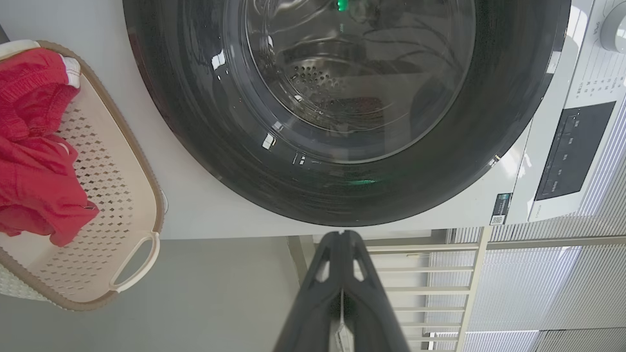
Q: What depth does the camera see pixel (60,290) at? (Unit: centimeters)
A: 41.9 centimeters.
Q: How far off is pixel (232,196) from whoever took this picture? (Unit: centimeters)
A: 55.3 centimeters.
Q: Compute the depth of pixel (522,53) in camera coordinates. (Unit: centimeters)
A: 34.8 centimeters.
